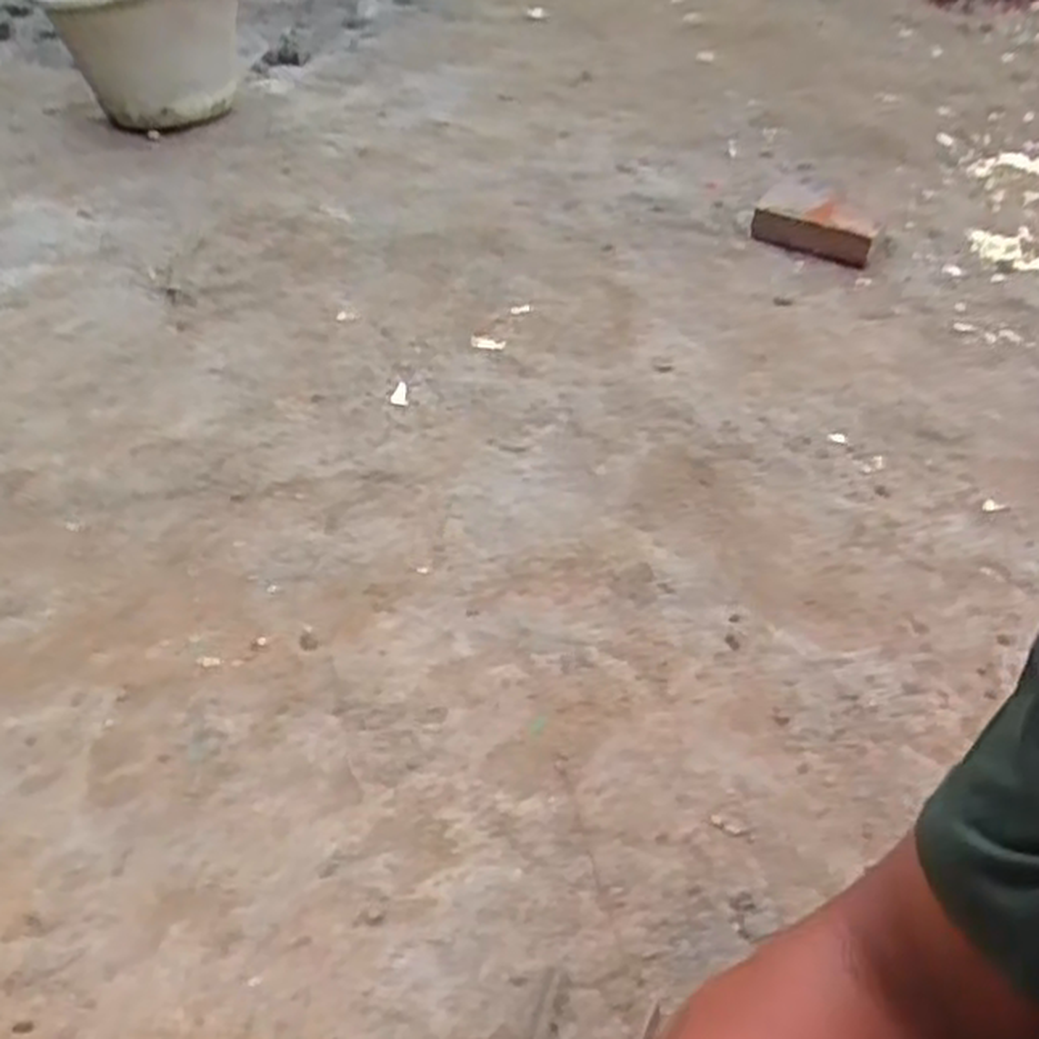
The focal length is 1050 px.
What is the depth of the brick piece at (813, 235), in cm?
130.6
